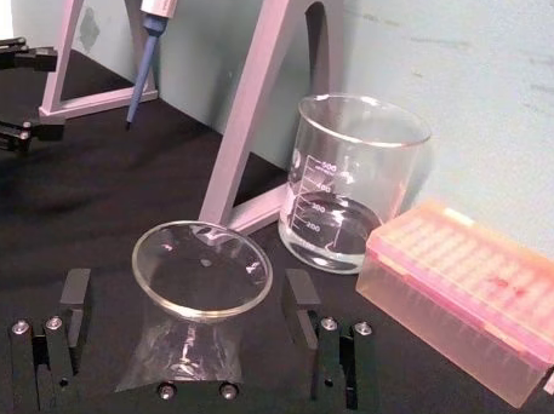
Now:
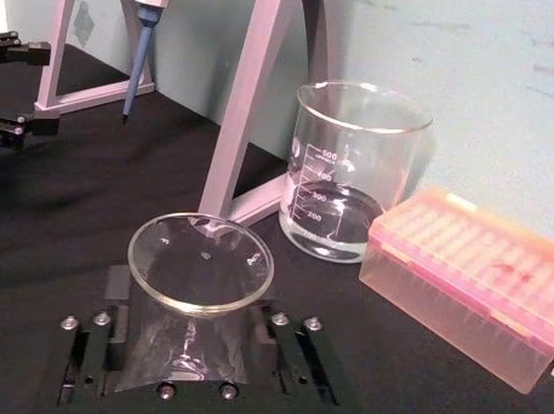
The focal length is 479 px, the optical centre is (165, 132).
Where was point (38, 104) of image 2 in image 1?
[42, 109]
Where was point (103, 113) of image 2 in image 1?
[107, 119]
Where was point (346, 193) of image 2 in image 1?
[344, 204]
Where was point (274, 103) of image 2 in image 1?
[276, 114]
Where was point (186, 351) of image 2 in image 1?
[185, 355]
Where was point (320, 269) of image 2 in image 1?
[318, 279]
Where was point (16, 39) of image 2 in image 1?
[23, 45]
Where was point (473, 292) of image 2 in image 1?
[468, 305]
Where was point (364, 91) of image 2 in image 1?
[364, 104]
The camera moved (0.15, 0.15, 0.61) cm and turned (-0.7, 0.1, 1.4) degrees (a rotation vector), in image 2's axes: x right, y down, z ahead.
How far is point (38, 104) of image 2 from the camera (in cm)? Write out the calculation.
Match in image 1: (42, 109)
Lens distortion: small
Without the rotation = (42, 109) rotated by (0.7, -0.1, -1.4) degrees = (40, 106)
Disparity in x = 40 - 38 = 2 px, too small to triangulate
Estimated depth ≈ 56.3 cm
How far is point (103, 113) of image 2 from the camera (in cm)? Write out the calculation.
Match in image 1: (107, 119)
Lens distortion: small
Without the rotation = (107, 119) rotated by (0.7, -0.1, -1.4) degrees = (106, 115)
Disparity in x = 106 - 103 = 3 px, too small to triangulate
Estimated depth ≈ 57.9 cm
